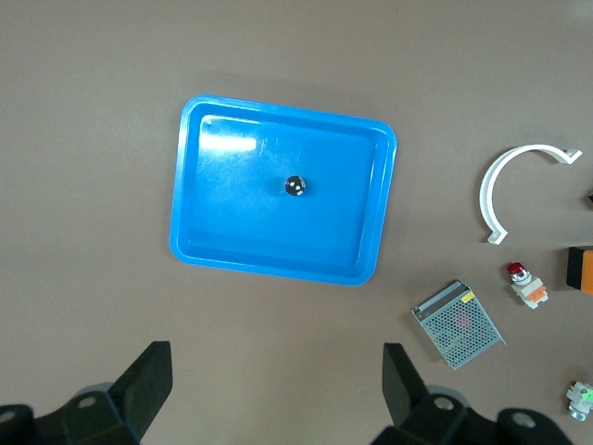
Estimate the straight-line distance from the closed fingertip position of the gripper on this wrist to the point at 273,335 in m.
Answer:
0.483

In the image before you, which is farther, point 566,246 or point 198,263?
point 566,246

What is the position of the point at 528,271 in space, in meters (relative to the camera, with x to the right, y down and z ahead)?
(0.404, 0.079, 0.628)

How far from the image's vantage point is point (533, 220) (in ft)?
2.015

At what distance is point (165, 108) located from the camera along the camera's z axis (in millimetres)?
566

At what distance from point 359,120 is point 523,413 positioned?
1.643ft

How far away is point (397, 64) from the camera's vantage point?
22.37 inches

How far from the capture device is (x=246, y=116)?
563mm

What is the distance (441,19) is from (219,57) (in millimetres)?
354

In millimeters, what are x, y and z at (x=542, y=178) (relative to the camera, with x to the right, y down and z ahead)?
(412, -81, 603)

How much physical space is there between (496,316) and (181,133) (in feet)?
2.037

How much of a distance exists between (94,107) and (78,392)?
1.620 feet

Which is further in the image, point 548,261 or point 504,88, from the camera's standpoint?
point 548,261

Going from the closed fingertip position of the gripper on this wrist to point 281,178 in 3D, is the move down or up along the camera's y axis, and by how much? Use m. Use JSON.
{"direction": "up", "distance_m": 0.141}

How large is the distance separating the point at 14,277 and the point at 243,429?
476 millimetres

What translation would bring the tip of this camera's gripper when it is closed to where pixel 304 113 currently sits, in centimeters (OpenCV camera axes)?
(1.8, -23.4, 38.0)

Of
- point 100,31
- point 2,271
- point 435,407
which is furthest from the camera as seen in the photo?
point 2,271

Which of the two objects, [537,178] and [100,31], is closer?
[100,31]

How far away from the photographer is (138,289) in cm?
60.9

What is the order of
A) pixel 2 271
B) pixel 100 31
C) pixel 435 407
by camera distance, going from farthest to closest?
pixel 2 271 > pixel 100 31 > pixel 435 407

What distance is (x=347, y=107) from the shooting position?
575mm

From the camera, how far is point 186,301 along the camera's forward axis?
0.615 m

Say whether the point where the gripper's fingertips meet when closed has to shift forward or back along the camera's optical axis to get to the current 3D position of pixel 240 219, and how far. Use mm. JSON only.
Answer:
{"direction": "forward", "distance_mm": 432}

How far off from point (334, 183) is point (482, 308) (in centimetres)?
32.1

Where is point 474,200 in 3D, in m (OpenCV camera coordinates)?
(0.297, -0.044, 0.605)

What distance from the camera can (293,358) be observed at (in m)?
0.637

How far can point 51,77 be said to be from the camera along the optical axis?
553 millimetres
